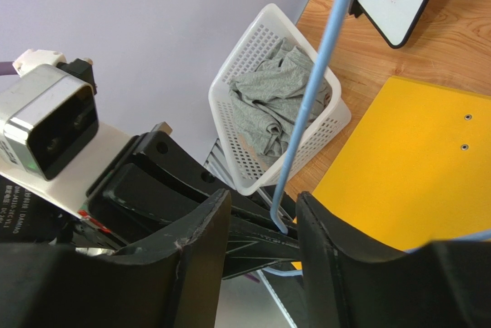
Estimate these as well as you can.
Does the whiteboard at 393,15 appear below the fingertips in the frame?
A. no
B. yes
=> A
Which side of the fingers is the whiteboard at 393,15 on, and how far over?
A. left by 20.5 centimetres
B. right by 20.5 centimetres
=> B
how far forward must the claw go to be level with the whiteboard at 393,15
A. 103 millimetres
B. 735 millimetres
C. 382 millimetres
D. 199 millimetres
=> C
